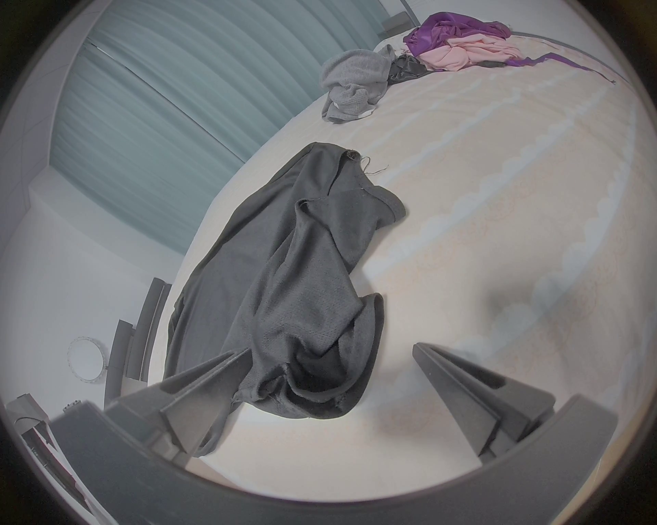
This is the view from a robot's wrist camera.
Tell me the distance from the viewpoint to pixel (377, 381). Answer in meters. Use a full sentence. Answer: In camera coordinates, pixel (377, 381) has a depth of 0.086 meters.
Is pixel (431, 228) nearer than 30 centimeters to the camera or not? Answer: Yep.
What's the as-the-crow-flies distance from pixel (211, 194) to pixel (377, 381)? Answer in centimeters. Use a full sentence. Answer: A straight line from pixel (211, 194) to pixel (377, 381) would be 200.8 centimeters long.
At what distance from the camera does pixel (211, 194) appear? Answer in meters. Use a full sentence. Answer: The depth of pixel (211, 194) is 1.513 meters.
